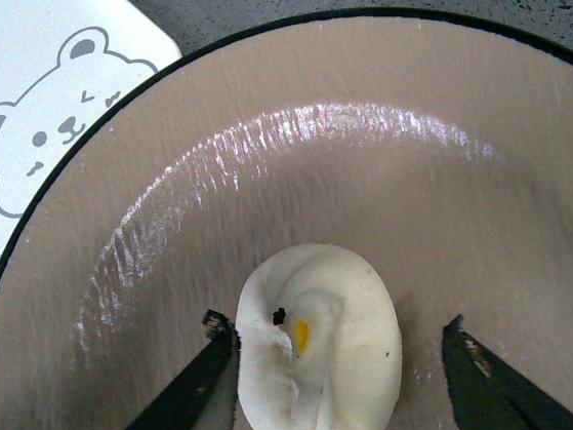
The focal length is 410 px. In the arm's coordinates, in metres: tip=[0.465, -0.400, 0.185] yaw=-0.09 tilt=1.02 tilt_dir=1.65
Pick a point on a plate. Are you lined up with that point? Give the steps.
Plate: pixel (441, 149)
Where the gripper would land, going straight down: (335, 339)
Gap right in the picture ≈ 0.034 m
Gap up in the picture ≈ 0.063 m
Picture right, in the arm's axes = (cos(yaw), sin(yaw)) = (cos(-0.09), sin(-0.09)) = (0.996, -0.090)
Picture up, in the arm's axes = (-sin(yaw), cos(yaw)) = (0.090, 0.996)
Move = gap right × picture right + gap up × picture up = 0.034 × (0.996, -0.090) + 0.063 × (0.090, 0.996) = (0.040, 0.060) m
Target = tip + move = (0.465, -0.400) + (0.040, 0.060) = (0.505, -0.340) m
Length of the move = √(0.040² + 0.060²) = 0.072 m
Lined up (within 0.02 m)? 0.072 ≥ 0.02, so no
